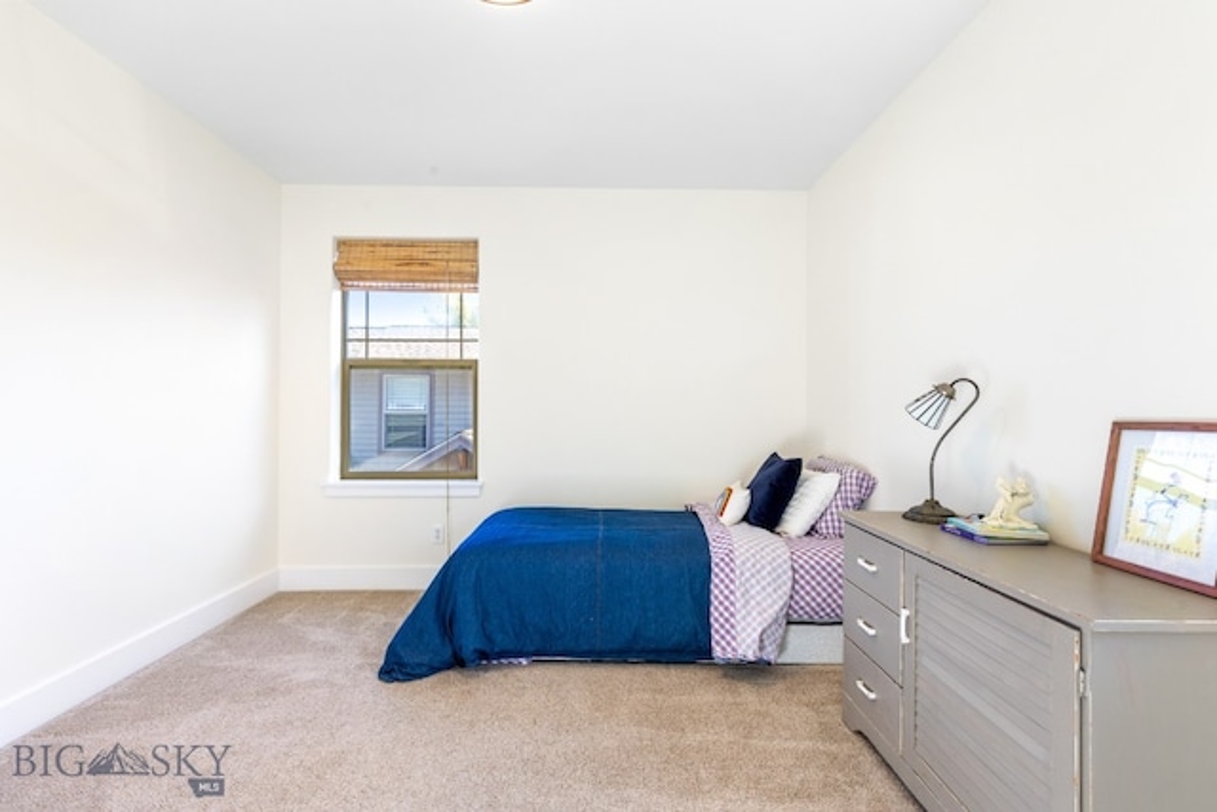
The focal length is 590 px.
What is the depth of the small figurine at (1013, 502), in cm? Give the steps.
Opposite edges: (983, 522), (1033, 522)
True span: about 14.3 cm
Span in the image = 1033 - 983 = 50 px
Depth = focal length * true span / span in the image = 590 * 14.3 / 50 = 168.7 cm
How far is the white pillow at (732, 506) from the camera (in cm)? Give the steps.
Opposite edges: (734, 482), (734, 525)
True span: about 21.6 cm
Span in the image = 525 - 482 = 43 px
Depth = focal length * true span / span in the image = 590 * 21.6 / 43 = 296.4 cm
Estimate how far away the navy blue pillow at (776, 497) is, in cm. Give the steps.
Opposite edges: (790, 457), (755, 526)
True span: about 38.2 cm
Span in the image = sqrt((790 - 755)^2 + (526 - 457)^2) = 77 px
Depth = focal length * true span / span in the image = 590 * 38.2 / 77 = 292.7 cm
